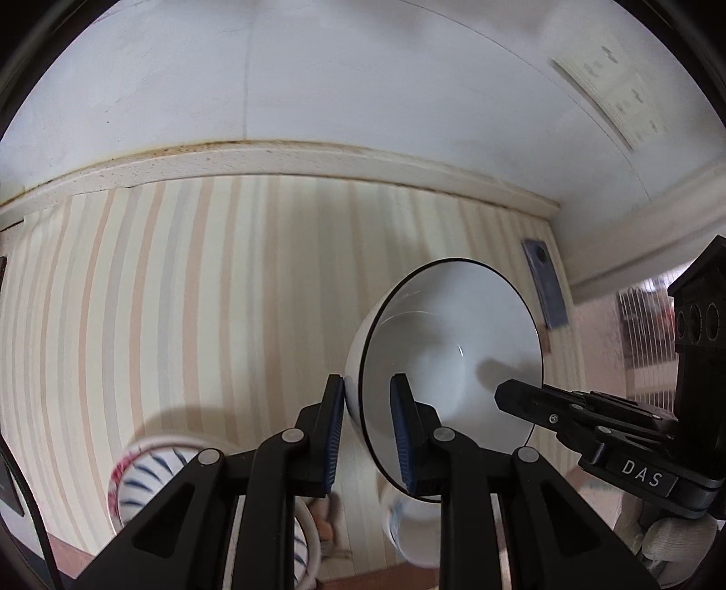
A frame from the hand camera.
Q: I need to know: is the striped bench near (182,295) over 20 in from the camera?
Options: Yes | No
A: No
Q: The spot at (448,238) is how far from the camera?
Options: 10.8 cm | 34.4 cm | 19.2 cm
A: 34.4 cm
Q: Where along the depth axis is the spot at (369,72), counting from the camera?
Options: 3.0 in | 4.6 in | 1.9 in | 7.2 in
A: 7.2 in
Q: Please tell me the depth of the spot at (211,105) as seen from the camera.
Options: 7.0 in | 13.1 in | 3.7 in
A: 7.0 in
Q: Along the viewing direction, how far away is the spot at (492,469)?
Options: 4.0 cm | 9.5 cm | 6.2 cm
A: 6.2 cm
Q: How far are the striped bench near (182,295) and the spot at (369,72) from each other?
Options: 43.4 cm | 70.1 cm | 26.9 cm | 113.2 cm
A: 26.9 cm
